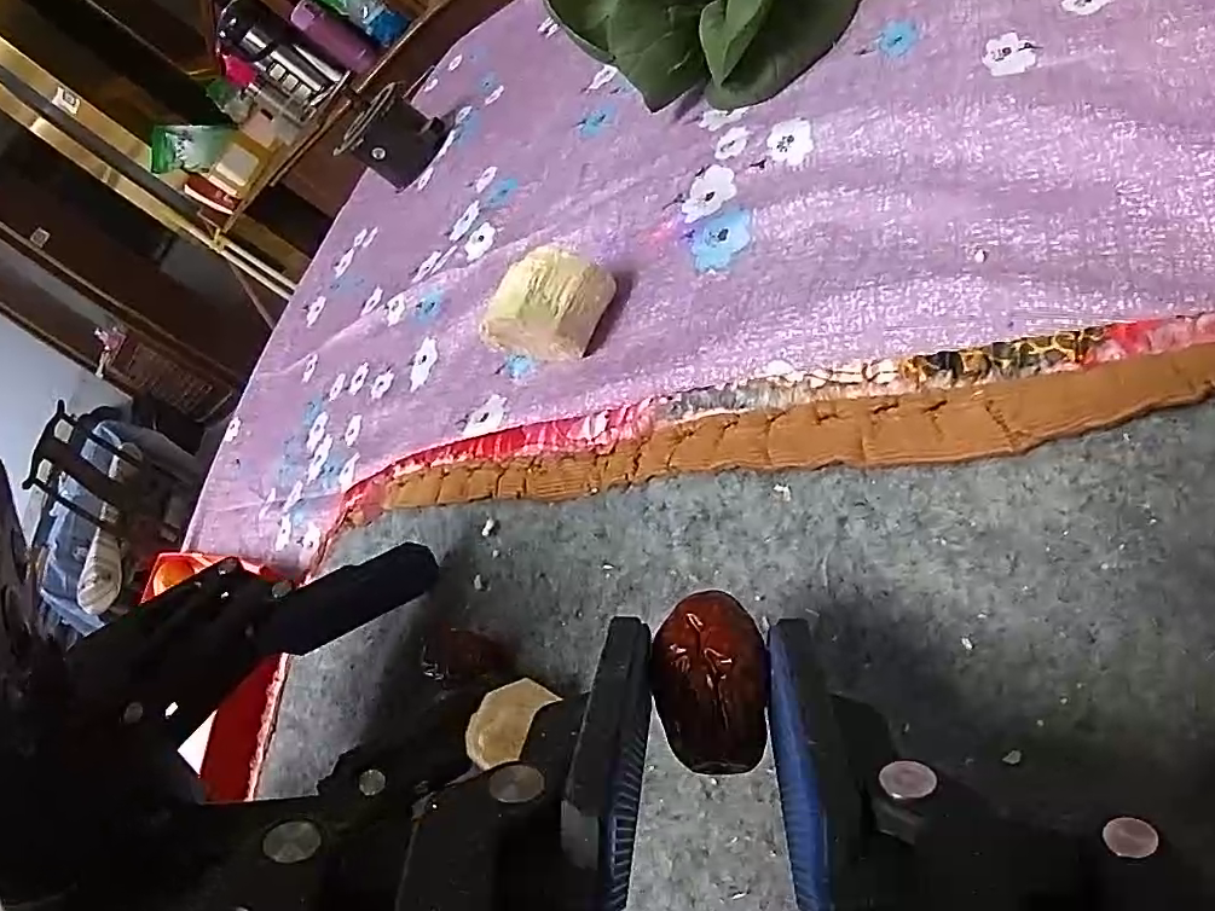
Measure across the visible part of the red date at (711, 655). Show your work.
Actual size ≈ 3.0 cm
Edges: (705, 774), (715, 591)
Size in pixels = √((715 − 705)² + (774 − 591)²) = 183 px
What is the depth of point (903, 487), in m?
0.144
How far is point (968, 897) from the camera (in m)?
0.059
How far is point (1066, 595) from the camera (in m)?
0.116
